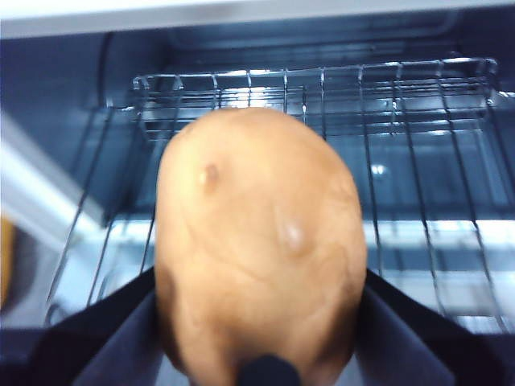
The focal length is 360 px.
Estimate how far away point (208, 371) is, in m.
0.08
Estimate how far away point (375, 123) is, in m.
0.29
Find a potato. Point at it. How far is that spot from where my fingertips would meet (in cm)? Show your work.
Where the fingertips would meet: at (266, 278), depth ~ 12.3 cm
Potato: at (258, 241), depth ~ 7.8 cm
Ahead = object depth - fingertip depth = 7.8 - 12.3 = -4.5 cm
Right of the fingertips ~ -0.2 cm
Down from the fingertips ~ -1.9 cm
Total distance = sqrt(ahead**2 + right**2 + down**2) = sqrt((-4.5)**2 + (-0.2)**2 + (-1.9)**2) = 4.9 cm
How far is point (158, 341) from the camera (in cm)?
9.8
